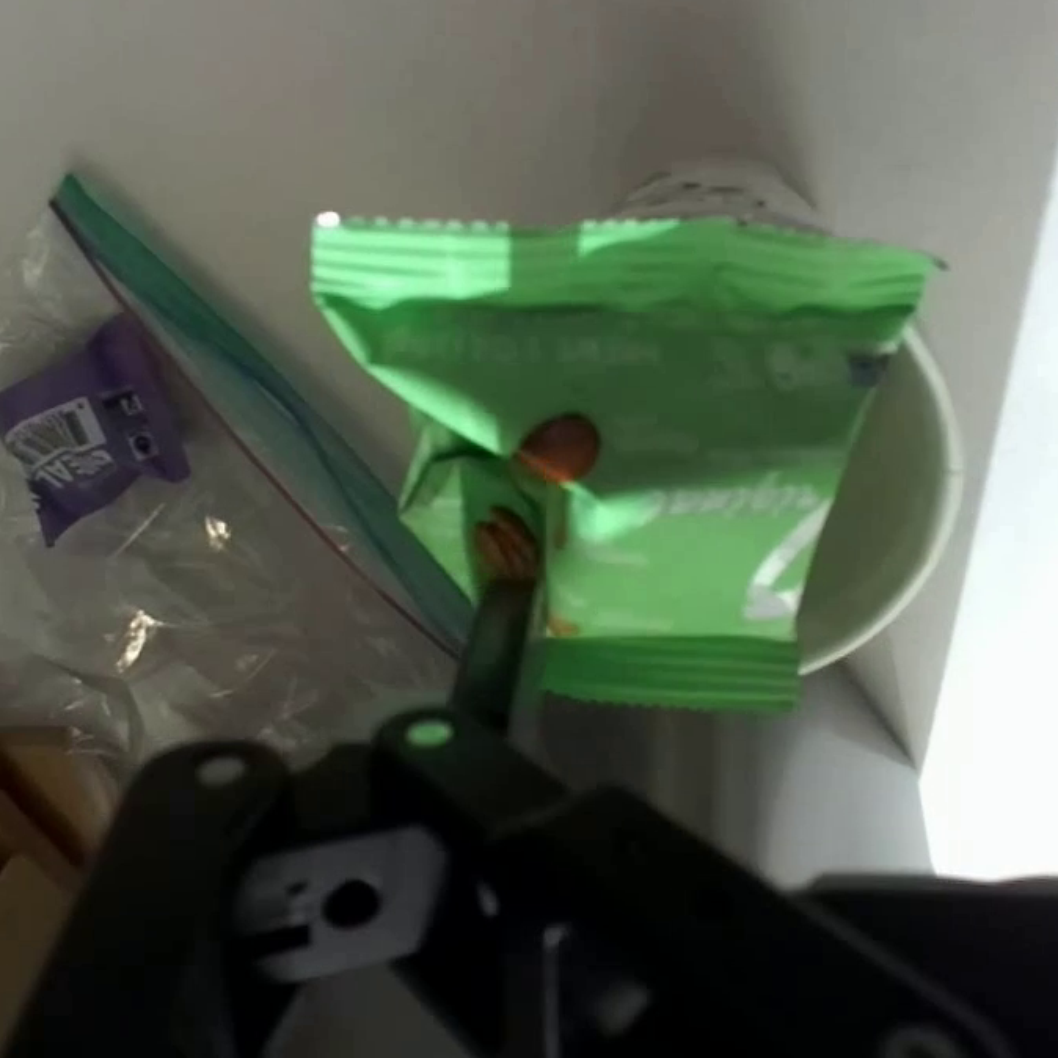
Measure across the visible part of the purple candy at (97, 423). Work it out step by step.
Physical size: about 4.5 cm
Edge pixels: (20, 461), (164, 391)
Size in pixels = sqrt((164 - 20)^2 + (461 - 391)^2) = 160 px
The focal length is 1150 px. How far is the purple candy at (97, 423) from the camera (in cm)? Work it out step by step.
Distance from the camera = focal length * physical size / size in pixels = 1150 * 4.5 / 160 = 32.3 cm
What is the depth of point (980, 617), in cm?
34.6
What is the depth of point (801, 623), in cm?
20.9
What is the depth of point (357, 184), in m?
0.300
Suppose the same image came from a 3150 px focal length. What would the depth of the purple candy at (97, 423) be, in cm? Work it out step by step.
Distance from the camera = focal length * physical size / size in pixels = 3150 * 4.5 / 160 = 88.6 cm
